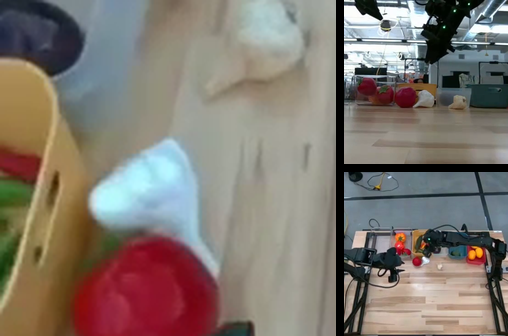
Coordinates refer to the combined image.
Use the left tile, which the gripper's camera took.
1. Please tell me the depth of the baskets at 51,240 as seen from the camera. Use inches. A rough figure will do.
about 14 in
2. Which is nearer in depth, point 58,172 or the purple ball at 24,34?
point 58,172
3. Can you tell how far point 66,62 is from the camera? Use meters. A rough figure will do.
about 0.42 m
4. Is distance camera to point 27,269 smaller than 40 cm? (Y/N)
Y
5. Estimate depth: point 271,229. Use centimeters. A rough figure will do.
about 38 cm
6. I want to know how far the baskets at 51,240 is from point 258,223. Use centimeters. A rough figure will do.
about 11 cm
